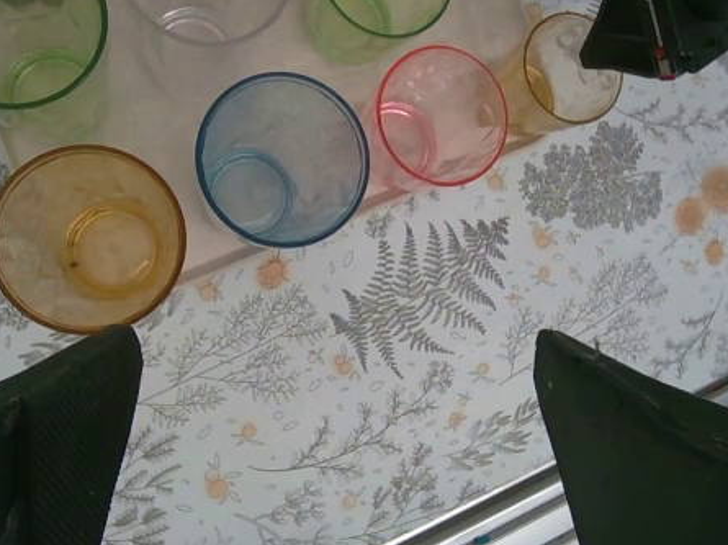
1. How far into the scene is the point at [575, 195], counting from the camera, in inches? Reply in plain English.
The point at [575, 195] sits 20.2 in from the camera.
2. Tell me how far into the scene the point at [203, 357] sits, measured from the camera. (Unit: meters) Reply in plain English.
The range from the camera to the point at [203, 357] is 0.424 m.
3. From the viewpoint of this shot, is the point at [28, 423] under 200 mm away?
yes
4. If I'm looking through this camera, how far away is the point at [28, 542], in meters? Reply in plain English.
The point at [28, 542] sits 0.095 m from the camera.
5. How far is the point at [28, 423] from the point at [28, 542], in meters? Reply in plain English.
The point at [28, 423] and the point at [28, 542] sit about 0.018 m from each other.
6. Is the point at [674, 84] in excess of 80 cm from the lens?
no
